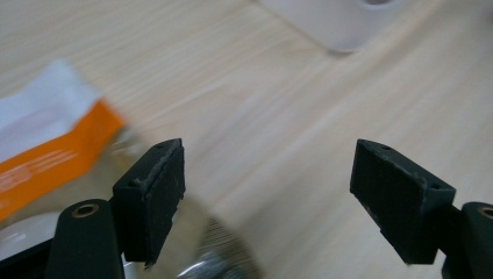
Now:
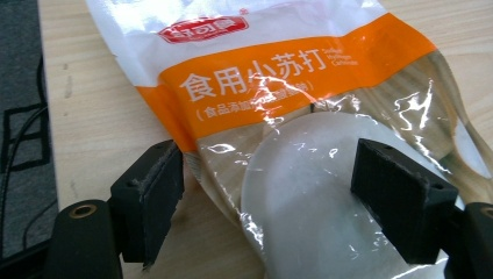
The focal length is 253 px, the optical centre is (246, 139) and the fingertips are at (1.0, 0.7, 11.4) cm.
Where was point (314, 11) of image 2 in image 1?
[44, 116]
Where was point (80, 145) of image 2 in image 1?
out of view
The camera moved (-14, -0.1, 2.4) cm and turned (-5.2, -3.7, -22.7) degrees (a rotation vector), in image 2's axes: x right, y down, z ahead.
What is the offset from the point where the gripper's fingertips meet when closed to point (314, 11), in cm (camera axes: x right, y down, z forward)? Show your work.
Match in image 1: (44, 116)
Lens distortion: small
Corrected for the turn = (44, 116) rotated by (5.2, 3.7, 22.7) degrees = (92, 23)
Shift in x = 92 − 314 = -222 px
Pixels from centre = 92 − 246 = -154 px
Depth = (focal length × move right − pixels from centre × move ahead) ÷ shift = (253 × (-14) − (-154) × 2.4) ÷ (-222) = (-3542 − (-369.6)) ÷ (-222) = -3172.4 ÷ (-222) = 14.3 cm
Right of the camera = (x − centre x) × depth ÷ focal length = (314 − 246) × 14.3 ÷ 253 = 3.8 cm
Down from the camera = (y − centre y) × depth ÷ focal length = (11 − 139) × 14.3 ÷ 253 = -7.2 cm
Offset = (right, down, depth) − fingertips = (3.8, -7.2, 14.3) − (1.0, 0.7, 11.4) = (2.8, -7.9, 2.9) cm
Is that point where the fingertips would close? no
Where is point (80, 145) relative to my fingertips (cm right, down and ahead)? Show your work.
Match in image 1: out of view, so can't triangulate
Depth by eye ≈ 12.1 cm
Right of the camera = (x − centre x) × depth ÷ focal length = (80 − 246) × 12.1 ÷ 253 = -7.9 cm
Down from the camera = (y − centre y) × depth ÷ focal length = (145 − 139) × 12.1 ÷ 253 = 0.3 cm
Offset = (right, down, depth) − fingertips = (-7.9, 0.3, 12.1) − (1.0, 0.7, 11.4) = (-8.9, -0.4, 0.7) cm
Is that point where the fingertips would close? no
